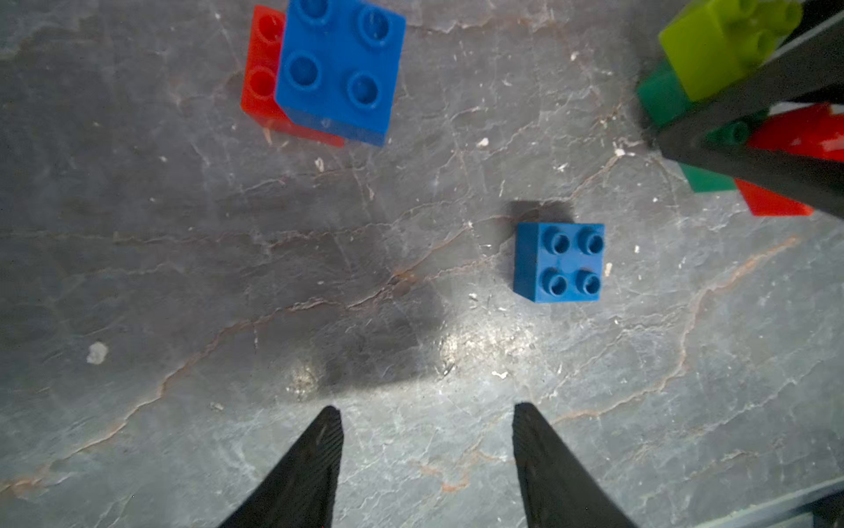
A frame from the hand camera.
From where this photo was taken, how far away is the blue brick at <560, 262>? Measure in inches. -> about 4.9 in
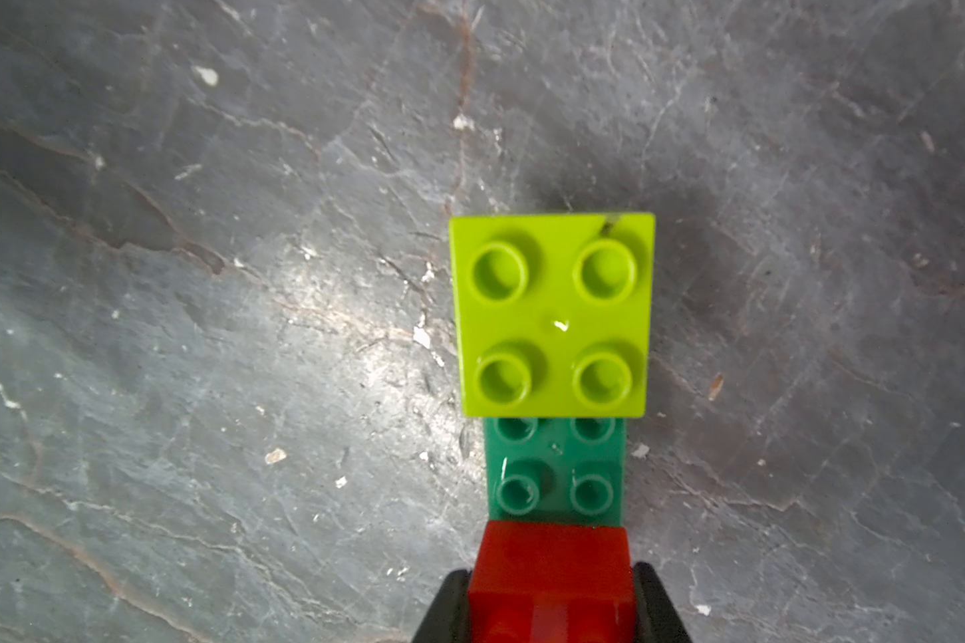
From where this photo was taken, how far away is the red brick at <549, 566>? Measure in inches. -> about 3.4 in
